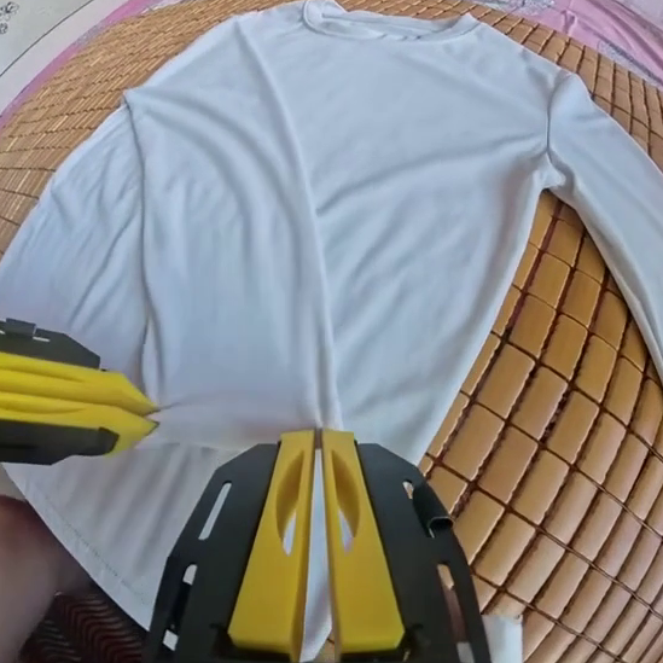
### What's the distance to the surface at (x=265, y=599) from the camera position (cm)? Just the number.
5.2

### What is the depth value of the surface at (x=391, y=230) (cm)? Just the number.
25.4

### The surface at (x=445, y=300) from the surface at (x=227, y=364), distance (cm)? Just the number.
15.3

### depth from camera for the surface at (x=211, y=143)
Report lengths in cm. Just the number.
31.3

